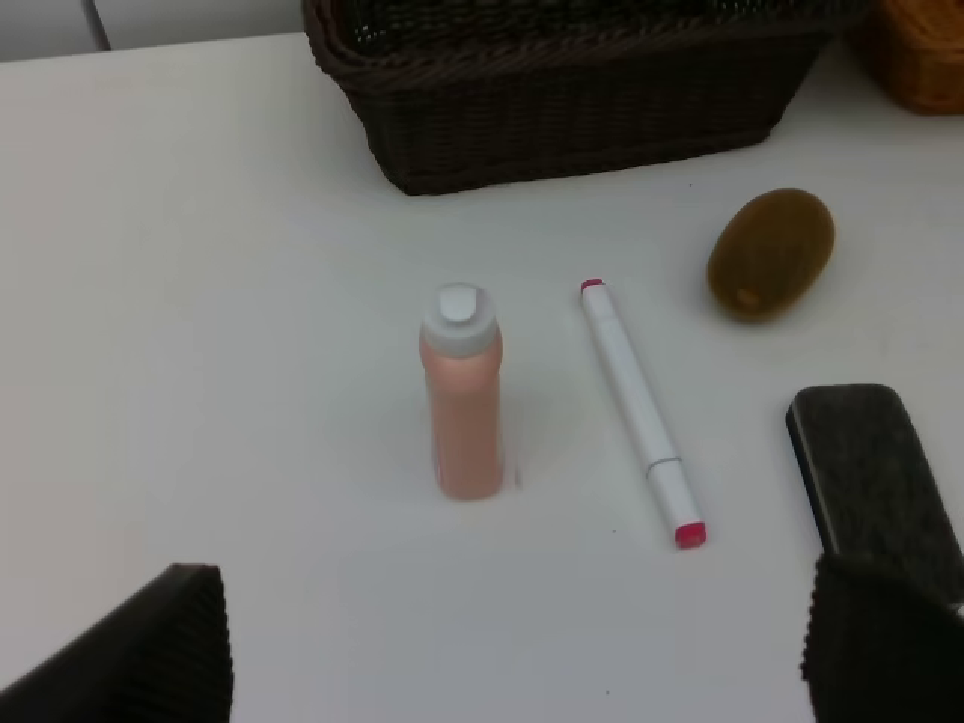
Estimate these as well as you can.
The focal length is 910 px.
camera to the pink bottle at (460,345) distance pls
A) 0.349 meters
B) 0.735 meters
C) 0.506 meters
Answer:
A)
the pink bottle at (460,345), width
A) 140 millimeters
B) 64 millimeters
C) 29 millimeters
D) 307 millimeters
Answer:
C)
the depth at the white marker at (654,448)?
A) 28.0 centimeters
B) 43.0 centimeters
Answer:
B)
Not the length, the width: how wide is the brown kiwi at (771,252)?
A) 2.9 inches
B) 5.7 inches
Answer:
A)
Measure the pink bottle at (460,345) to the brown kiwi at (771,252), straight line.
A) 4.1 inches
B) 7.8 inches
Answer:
B)
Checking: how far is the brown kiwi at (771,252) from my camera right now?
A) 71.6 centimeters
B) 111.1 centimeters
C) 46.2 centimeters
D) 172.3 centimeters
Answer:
C)
